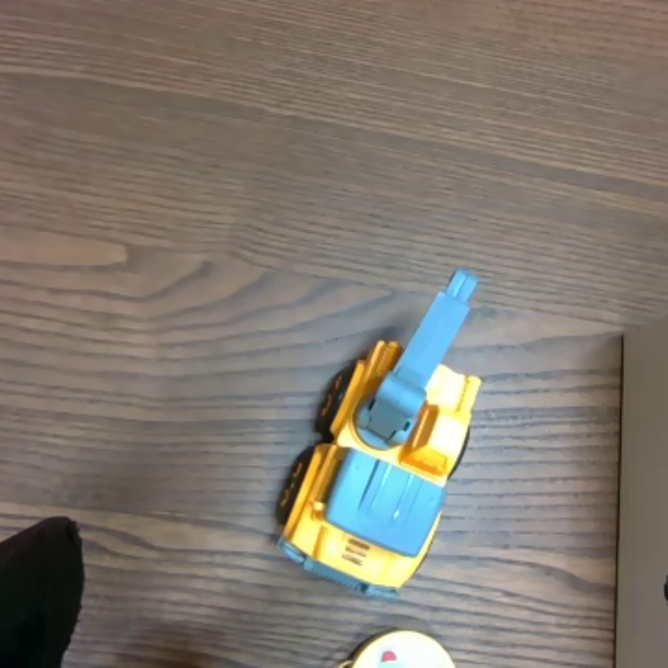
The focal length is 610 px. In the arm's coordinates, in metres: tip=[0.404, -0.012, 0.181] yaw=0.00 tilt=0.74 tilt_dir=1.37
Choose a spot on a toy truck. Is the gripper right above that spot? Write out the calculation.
Toy truck: at (366, 485)
Going straight down, the gripper lands at: (307, 521)
Gap right in the picture ≈ 0.018 m
Gap up in the picture ≈ 0.014 m
Picture right, in the arm's axes = (cos(yaw), sin(yaw)) = (cos(0.00), sin(0.00)) = (1.000, 0.000)
Picture up, in the arm's axes = (-sin(yaw), cos(yaw)) = (0.000, 1.000)
Move = gap right × picture right + gap up × picture up = 0.018 × (1.000, 0.000) + 0.014 × (0.000, 1.000) = (0.018, 0.014) m
Target = tip + move = (0.404, -0.012) + (0.018, 0.014) = (0.422, 0.002) m
Length of the move = √(0.018² + 0.014²) = 0.023 m
Lined up (within 0.02 m)? 0.023 ≥ 0.02, so no
